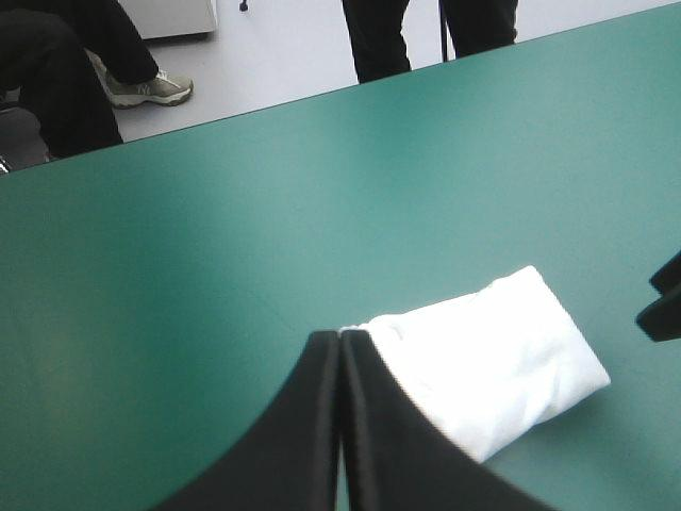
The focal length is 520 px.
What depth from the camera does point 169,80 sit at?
170.7 centimetres

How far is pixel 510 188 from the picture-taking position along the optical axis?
0.606 metres

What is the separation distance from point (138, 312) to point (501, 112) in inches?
19.24

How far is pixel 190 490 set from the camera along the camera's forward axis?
62mm

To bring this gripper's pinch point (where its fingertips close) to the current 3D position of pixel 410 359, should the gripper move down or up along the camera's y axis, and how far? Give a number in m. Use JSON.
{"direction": "down", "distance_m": 0.081}

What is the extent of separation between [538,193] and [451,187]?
0.098 m

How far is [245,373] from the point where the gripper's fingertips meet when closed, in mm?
396

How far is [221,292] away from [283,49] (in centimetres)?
150.6

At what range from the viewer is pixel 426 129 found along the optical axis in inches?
25.87

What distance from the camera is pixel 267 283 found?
543 mm

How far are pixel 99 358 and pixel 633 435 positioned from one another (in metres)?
0.486

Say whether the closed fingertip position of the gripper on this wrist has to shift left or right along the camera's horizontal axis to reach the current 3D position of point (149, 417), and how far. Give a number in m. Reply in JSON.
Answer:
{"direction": "left", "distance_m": 0.167}

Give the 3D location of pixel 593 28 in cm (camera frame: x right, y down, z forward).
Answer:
(36.4, -28.6, 75.5)

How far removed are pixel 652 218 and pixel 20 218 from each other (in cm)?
69.4

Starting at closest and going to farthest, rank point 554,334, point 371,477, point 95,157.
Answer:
point 371,477 → point 554,334 → point 95,157

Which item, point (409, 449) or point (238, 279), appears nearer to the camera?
point (409, 449)

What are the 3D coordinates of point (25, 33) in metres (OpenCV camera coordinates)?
(-0.685, -0.431, 1.170)

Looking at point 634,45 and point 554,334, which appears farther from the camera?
point 634,45

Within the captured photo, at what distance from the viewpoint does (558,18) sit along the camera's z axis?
191.0 cm

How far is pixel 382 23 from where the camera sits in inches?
45.40

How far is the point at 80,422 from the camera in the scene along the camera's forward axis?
1.541 ft

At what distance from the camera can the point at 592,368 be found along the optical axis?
42.9 centimetres

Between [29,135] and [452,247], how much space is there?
163.7 centimetres

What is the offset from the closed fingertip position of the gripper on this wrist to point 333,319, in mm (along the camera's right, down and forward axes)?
(-4, 58, 400)

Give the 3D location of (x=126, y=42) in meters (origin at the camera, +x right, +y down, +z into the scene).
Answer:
(-0.603, -0.537, 1.523)

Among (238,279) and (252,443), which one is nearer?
(252,443)

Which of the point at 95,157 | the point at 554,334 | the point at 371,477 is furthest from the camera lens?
the point at 95,157
